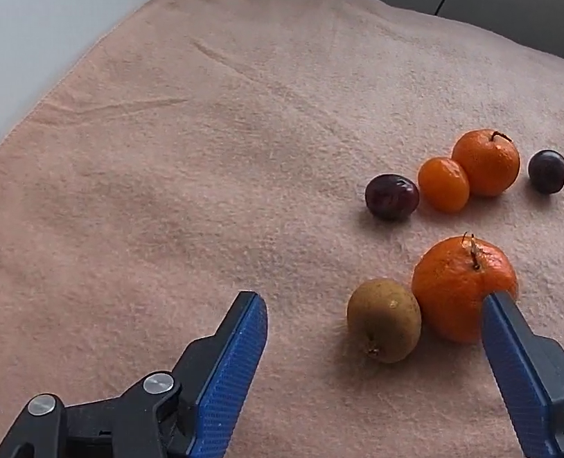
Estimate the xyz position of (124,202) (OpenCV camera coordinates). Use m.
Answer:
(-0.074, -0.011, 0.189)

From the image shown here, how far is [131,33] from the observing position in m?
0.280

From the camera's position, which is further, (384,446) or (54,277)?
(54,277)

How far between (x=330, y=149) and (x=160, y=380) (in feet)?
0.532

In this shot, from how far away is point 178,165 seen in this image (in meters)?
0.206

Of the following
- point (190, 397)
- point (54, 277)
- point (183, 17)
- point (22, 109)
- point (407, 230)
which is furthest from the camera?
point (183, 17)

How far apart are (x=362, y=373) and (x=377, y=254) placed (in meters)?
0.055

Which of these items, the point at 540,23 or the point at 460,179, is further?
the point at 540,23

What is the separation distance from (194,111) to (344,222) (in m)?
0.109

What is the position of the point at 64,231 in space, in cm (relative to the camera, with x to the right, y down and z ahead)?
(-9.9, 0.3, 17.6)

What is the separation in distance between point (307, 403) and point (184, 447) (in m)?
0.075

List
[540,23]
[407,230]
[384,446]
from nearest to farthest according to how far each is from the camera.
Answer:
[384,446], [407,230], [540,23]

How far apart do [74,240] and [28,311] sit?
0.039 m

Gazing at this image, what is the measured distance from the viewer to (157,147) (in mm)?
213

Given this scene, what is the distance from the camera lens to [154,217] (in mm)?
185

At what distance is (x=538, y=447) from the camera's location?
6.1 cm

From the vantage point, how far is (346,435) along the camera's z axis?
0.131 metres

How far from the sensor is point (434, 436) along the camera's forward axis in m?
0.130

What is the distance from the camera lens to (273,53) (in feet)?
0.911

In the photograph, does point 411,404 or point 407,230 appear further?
point 407,230

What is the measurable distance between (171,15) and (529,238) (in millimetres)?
301

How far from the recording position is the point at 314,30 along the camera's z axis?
0.993 ft

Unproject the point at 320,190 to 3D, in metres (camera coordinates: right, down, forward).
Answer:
(0.018, -0.018, 0.203)
